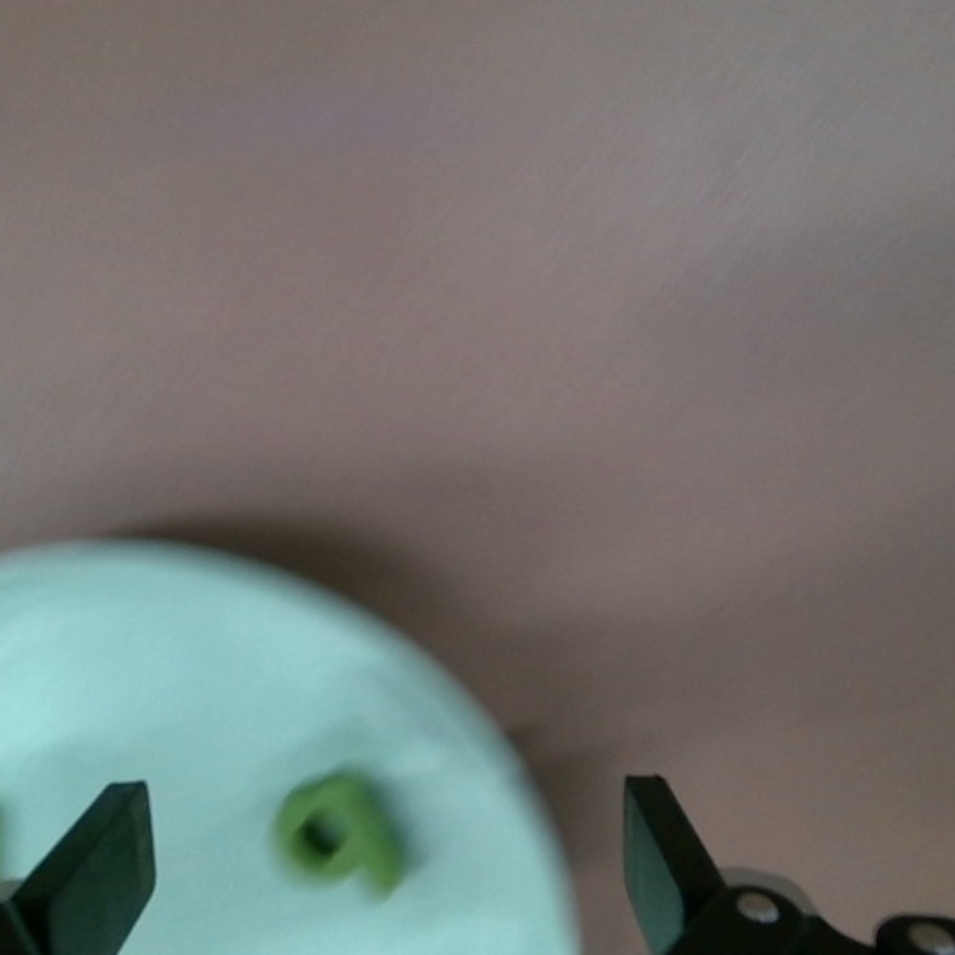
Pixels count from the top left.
### Is the gripper more to the left than the green plate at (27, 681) is?
A. No
B. Yes
A

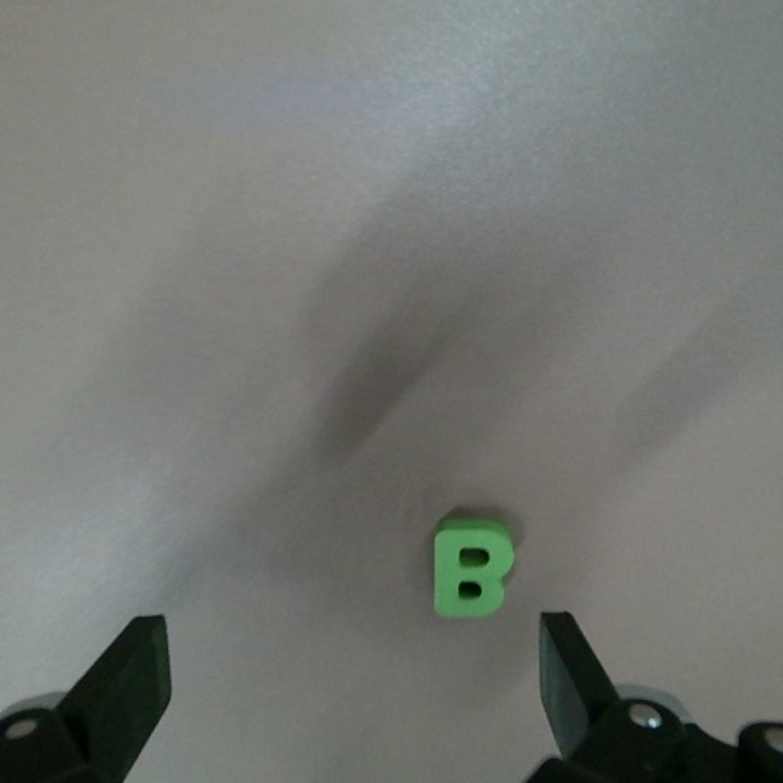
### Is the gripper more to the left than the green letter at (475, 555) is?
A. No
B. Yes
B

